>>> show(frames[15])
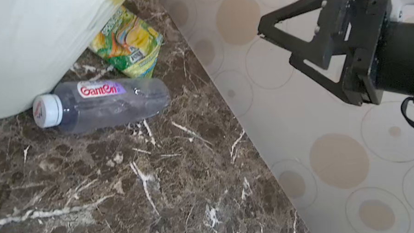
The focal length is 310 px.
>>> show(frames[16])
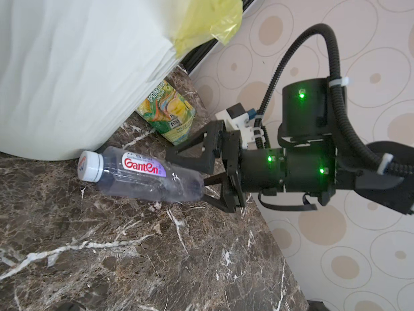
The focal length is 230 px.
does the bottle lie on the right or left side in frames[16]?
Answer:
Left.
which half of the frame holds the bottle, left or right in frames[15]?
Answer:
Left.
